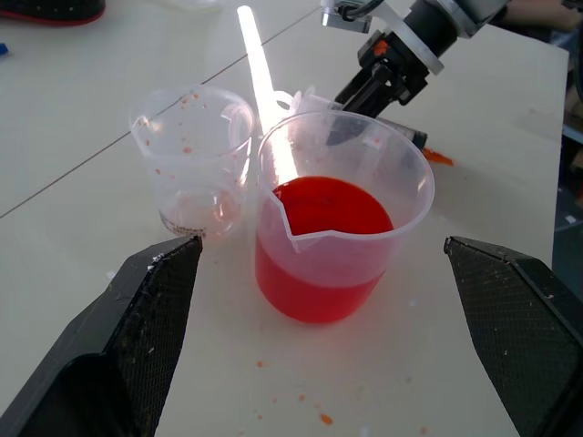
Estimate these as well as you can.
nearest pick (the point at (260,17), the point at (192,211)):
the point at (192,211)
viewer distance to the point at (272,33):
49.8 centimeters
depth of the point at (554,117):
46.3 centimeters
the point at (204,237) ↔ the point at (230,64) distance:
26.4 centimeters
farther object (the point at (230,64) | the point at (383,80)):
the point at (230,64)
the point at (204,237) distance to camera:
26.1 centimeters
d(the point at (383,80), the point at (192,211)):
18.1 centimeters
